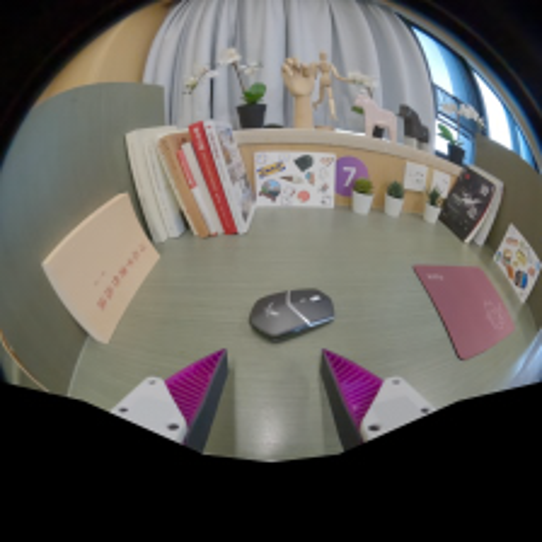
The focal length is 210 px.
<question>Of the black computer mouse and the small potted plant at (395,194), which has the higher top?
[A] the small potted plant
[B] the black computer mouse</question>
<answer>A</answer>
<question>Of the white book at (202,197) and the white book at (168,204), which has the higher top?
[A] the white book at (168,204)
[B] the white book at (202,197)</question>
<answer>A</answer>
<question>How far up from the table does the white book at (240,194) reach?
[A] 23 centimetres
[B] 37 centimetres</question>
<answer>A</answer>
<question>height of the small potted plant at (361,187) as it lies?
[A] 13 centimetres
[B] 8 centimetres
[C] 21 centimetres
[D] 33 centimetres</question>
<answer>B</answer>
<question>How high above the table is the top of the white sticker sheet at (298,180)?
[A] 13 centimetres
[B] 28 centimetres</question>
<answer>A</answer>
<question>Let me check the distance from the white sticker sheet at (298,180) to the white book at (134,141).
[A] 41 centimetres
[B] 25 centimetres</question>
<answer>A</answer>
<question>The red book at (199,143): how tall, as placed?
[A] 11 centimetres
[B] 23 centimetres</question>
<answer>B</answer>
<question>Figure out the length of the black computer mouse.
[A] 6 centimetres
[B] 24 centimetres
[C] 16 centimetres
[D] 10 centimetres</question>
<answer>D</answer>
